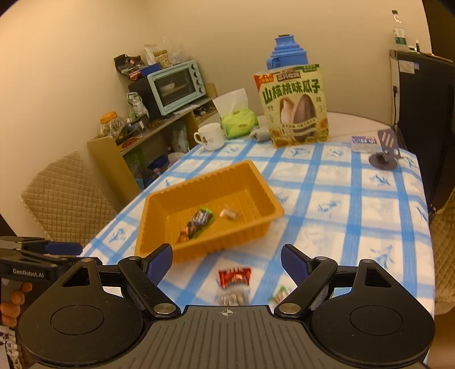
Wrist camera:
the long green snack pack or the orange tray in front	The long green snack pack.
true length of the orange tray	275 millimetres.
